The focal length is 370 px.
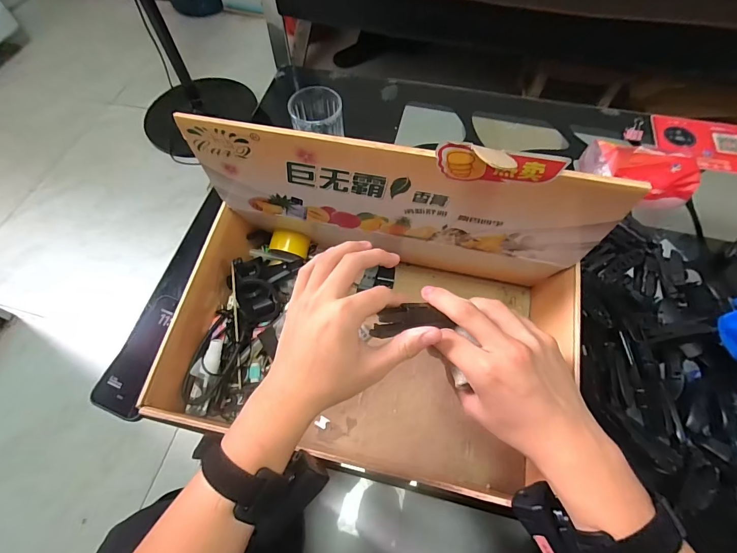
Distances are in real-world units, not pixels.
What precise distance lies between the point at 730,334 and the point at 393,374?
1.294ft

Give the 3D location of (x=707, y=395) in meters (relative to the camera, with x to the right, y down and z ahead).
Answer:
(0.396, 0.139, 0.434)

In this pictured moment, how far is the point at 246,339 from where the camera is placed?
45.5 centimetres

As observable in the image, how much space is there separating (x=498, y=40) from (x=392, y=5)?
0.425m

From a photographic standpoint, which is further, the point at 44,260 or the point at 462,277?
the point at 44,260

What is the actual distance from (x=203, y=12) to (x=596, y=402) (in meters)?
2.302

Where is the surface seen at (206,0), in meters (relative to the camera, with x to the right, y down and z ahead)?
(-0.789, -1.347, 1.811)

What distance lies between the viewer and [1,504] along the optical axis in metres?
0.779

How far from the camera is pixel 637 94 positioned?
1186 mm

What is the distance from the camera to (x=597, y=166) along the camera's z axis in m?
0.574

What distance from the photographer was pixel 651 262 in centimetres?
50.7

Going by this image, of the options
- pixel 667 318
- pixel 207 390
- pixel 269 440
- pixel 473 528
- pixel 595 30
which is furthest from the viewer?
pixel 595 30

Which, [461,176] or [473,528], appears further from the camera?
[473,528]

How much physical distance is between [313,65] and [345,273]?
160.5cm

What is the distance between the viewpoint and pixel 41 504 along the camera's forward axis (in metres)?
0.801

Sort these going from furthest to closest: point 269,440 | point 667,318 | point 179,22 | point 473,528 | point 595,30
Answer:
point 179,22
point 595,30
point 473,528
point 667,318
point 269,440

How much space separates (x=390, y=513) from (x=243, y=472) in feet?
2.062

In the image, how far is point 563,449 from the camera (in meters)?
0.259

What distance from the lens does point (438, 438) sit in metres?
0.425

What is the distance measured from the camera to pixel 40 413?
87.5 cm

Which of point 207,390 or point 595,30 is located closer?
point 207,390

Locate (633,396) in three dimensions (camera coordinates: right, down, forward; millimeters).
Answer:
(291, 132, 407)

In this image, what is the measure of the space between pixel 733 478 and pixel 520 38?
1284 mm
